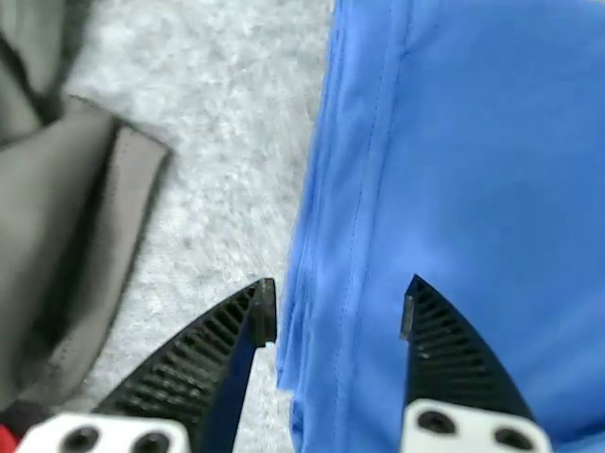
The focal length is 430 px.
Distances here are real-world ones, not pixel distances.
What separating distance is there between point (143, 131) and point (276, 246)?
57 mm

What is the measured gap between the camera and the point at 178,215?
144mm

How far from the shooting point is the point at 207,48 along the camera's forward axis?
12.7 centimetres

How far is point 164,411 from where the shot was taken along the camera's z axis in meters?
0.079

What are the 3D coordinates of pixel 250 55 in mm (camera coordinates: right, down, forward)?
(-12, -49, 127)

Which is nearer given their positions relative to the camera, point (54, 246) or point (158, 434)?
point (158, 434)

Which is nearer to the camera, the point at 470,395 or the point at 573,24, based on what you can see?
the point at 470,395

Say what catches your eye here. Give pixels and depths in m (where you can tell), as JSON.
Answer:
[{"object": "blue cloth", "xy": [473, 170]}, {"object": "grey garment", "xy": [57, 217], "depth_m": 0.131}]

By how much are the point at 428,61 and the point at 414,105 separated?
1.3 cm

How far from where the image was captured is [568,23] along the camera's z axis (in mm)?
121

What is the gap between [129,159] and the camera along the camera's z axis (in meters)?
0.137

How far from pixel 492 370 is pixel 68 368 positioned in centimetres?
15.0

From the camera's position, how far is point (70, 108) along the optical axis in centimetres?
13.1

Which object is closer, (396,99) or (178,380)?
(178,380)

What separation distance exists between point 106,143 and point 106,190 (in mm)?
16

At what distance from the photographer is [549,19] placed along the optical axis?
0.121 meters

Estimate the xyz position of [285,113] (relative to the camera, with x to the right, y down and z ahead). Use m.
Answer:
(-0.002, -0.033, 0.133)

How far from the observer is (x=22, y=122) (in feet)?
0.431
